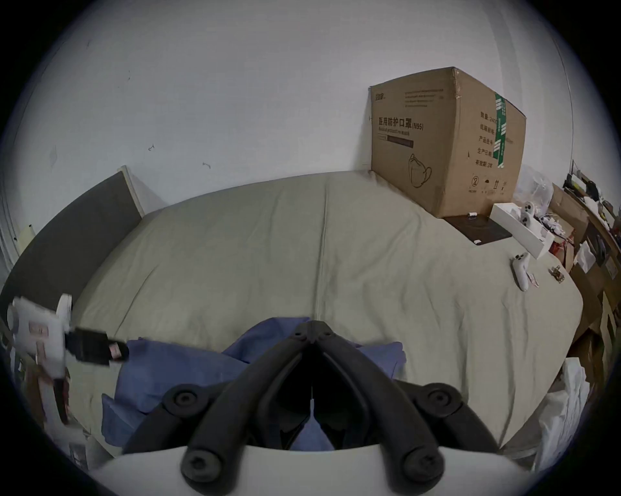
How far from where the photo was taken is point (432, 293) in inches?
11.32

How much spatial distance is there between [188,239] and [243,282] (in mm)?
335

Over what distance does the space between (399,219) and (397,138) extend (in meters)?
0.41

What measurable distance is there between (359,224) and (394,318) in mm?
290

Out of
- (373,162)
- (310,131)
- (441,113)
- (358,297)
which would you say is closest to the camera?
(358,297)

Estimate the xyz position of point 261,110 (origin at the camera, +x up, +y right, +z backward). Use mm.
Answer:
(681, -241, -722)

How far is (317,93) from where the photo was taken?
2.300 ft

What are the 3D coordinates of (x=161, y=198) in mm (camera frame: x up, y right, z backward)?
(318, -938, -881)

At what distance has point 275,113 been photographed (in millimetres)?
744

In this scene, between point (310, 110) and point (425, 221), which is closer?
point (425, 221)

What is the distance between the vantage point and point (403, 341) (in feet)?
0.75

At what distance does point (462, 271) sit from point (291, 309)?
0.37 metres

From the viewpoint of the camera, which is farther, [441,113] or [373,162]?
[373,162]

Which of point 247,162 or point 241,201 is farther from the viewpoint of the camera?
point 247,162

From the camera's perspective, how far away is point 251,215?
0.60 meters

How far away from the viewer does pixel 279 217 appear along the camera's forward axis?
0.57m

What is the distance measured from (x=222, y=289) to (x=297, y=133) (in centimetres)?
83.6

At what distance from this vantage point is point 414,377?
18.2 cm

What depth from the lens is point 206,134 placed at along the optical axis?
2.421 ft

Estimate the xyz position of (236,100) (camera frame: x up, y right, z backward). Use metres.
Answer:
(0.730, -0.362, -0.662)

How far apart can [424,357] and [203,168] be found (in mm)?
1160

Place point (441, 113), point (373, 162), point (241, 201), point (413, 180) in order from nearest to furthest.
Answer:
point (441, 113)
point (413, 180)
point (241, 201)
point (373, 162)

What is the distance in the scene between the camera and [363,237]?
444 millimetres
